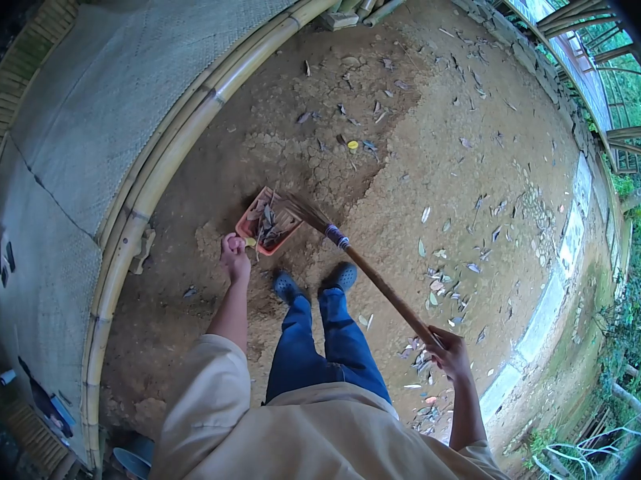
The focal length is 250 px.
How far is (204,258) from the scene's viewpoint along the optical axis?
4.052 ft

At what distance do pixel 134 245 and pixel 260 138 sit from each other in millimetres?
859

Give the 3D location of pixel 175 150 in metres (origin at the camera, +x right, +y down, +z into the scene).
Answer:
(-0.438, -0.276, 0.618)

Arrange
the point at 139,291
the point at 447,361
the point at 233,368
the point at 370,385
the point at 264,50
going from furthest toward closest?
the point at 139,291, the point at 264,50, the point at 370,385, the point at 447,361, the point at 233,368

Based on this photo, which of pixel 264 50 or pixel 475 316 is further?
pixel 475 316

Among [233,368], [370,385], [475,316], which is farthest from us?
[475,316]

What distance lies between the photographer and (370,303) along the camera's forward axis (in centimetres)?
137.8

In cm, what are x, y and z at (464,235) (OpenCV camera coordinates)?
(95.9, -3.3, 144.0)

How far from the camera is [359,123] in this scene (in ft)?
4.33

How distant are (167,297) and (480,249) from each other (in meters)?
2.04

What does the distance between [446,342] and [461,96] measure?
1763 millimetres

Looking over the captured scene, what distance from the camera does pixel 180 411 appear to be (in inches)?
7.95

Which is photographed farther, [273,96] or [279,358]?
[273,96]

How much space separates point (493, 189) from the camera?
4.821 feet

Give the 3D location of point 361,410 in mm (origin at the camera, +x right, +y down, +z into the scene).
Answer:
(74, 301, 356)

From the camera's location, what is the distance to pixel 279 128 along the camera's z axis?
1258 millimetres

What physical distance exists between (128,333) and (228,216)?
3.470 ft

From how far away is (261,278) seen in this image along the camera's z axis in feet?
4.26

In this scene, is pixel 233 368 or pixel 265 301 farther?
pixel 265 301

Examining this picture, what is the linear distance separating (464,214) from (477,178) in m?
0.29

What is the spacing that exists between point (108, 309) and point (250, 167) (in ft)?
3.23

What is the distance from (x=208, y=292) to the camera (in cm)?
127.6

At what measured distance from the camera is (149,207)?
0.63 meters
